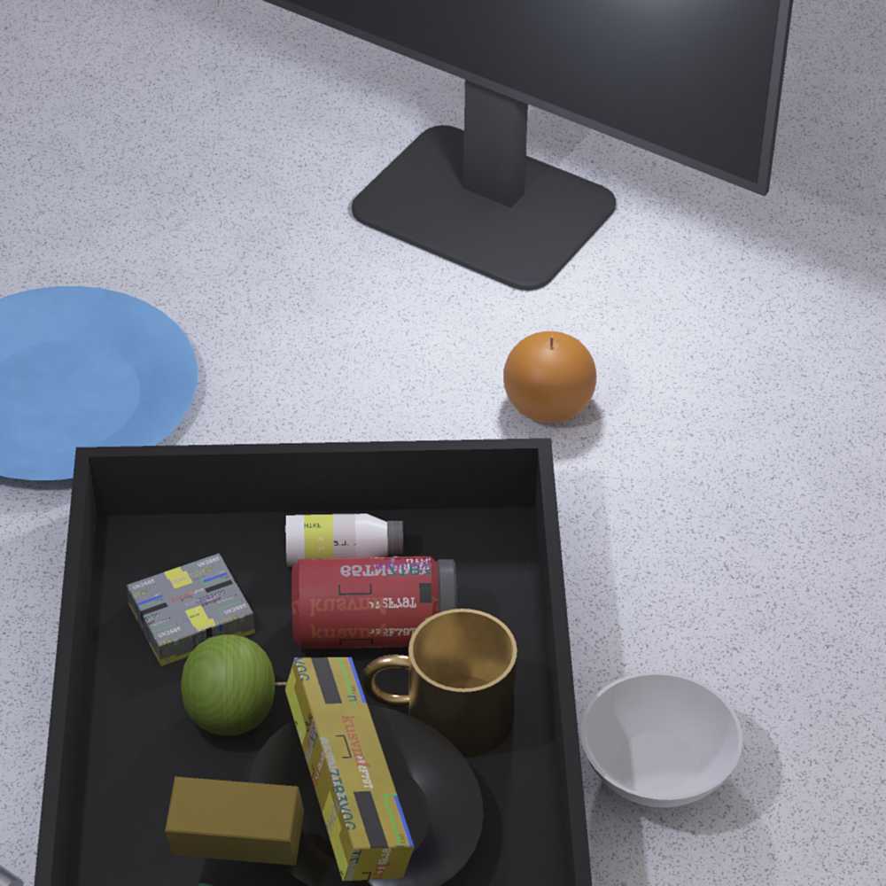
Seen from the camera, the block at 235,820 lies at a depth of 181 cm.
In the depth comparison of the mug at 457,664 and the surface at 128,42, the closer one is the mug at 457,664.
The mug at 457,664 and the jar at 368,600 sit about 9 cm from each other.
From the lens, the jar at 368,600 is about 200 cm away.
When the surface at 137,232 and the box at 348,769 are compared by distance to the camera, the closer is the box at 348,769.
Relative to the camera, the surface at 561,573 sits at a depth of 202 cm.
